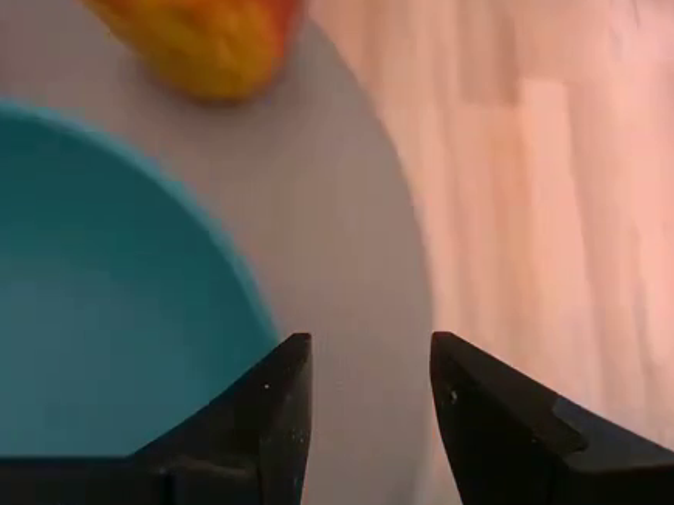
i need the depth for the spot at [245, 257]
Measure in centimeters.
Roughly 18.5 centimeters.
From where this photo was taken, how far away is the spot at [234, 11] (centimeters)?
Estimated at 13.5 centimeters.
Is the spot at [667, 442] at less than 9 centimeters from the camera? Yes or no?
No.
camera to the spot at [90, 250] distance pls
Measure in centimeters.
Looks like 14.7 centimeters.
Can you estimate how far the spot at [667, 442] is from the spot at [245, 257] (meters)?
I'd say 0.182 meters.
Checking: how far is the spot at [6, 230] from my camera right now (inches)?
Estimated at 5.7 inches.
